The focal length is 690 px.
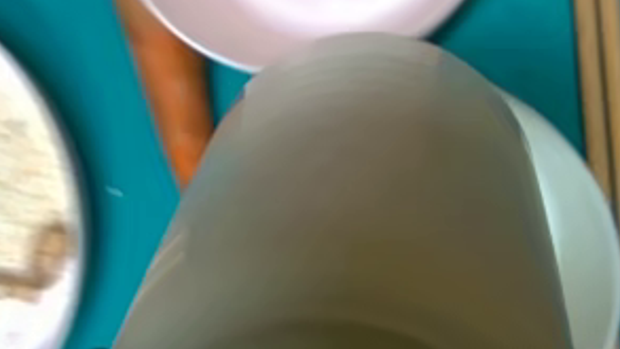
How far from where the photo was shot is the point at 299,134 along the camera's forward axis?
0.096 m

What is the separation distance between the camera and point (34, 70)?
10.68 inches

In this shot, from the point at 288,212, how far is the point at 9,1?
233mm

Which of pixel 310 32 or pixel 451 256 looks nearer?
pixel 451 256

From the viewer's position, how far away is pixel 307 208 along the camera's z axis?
81 mm

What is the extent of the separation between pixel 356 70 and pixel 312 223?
0.148 feet

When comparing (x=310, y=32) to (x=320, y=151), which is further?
(x=310, y=32)

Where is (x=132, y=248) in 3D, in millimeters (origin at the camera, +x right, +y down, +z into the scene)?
(-69, 28, 272)

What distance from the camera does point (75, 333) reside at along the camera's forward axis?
11.22 inches

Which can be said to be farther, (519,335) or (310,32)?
(310,32)

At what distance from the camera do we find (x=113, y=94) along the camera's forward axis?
26.5 cm

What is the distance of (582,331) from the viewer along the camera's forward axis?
0.611 feet

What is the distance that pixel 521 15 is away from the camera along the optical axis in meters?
0.222

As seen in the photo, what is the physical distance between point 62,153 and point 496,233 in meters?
0.211

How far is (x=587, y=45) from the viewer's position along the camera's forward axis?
0.701ft

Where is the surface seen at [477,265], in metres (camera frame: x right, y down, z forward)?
(0.019, 0.010, 0.077)

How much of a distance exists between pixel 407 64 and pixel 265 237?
0.182 ft
